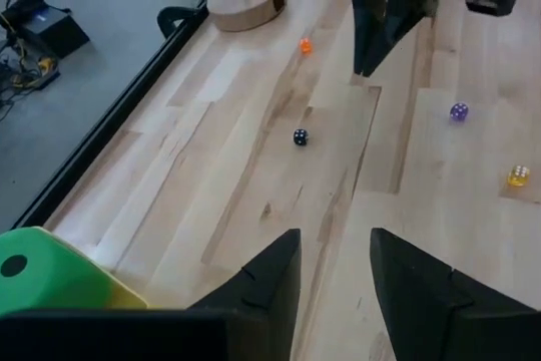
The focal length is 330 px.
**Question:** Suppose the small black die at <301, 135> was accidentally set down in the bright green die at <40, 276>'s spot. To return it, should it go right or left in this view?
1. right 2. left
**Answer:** 1

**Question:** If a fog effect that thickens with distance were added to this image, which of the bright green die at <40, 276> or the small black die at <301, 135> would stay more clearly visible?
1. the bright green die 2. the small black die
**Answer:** 1

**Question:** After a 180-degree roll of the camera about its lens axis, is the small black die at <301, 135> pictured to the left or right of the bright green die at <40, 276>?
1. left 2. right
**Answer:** 1

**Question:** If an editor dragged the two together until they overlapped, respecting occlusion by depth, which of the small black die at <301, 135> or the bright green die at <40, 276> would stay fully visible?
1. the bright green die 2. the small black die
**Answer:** 1

